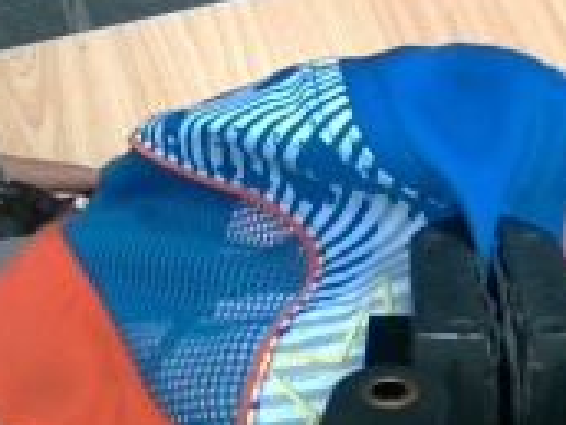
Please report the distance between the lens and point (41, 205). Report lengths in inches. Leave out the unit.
11.2
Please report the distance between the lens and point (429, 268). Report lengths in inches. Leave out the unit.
3.7
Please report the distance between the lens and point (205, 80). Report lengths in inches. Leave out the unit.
17.7
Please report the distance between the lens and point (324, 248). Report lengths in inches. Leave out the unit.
5.6
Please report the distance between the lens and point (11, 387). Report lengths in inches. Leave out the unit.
6.8
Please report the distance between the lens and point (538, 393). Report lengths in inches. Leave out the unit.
3.0
